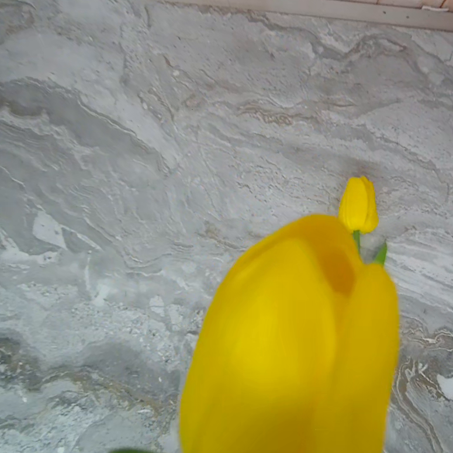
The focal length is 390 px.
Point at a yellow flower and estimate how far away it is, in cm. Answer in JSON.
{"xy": [357, 202], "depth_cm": 32.6}
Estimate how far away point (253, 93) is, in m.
0.371
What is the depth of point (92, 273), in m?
0.329
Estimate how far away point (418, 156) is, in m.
0.369
